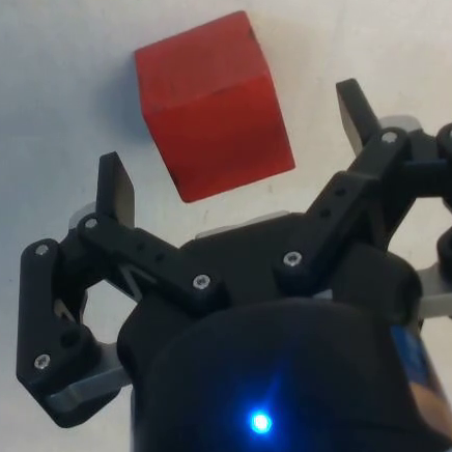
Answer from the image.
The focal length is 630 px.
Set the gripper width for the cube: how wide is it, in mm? roughly 48 millimeters
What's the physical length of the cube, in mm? roughly 68 millimeters
